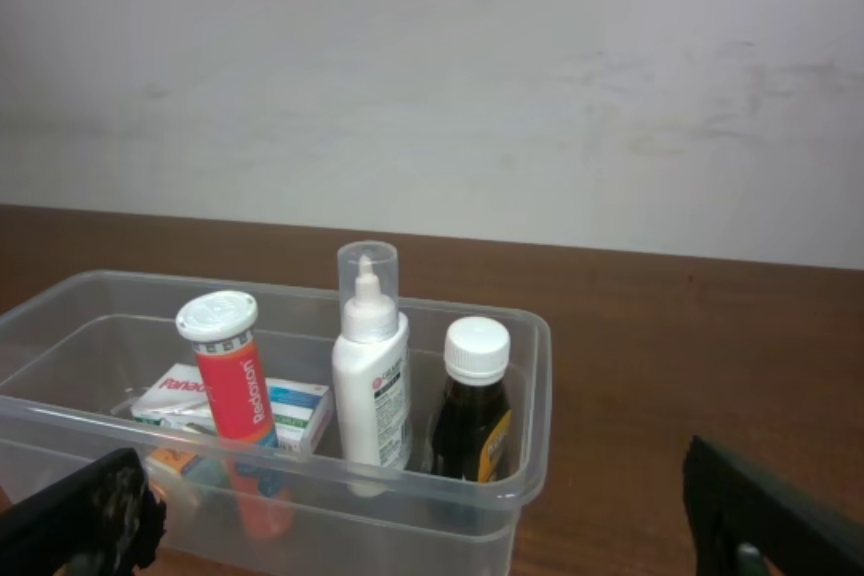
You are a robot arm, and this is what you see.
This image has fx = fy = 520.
remaining stroke from the fingertips to the white cap seen at [479, 336] = 0.140 metres
gripper tip distance to the dark brown bottle seen at [468, 453] = 0.170 metres
lateral correction for the container seen at [37, 383] = 0.231 metres left
gripper advance to level with the white bottle seen at [372, 346] = 0.156 metres
lateral correction for the white cap seen at [479, 336] = 0.039 metres right
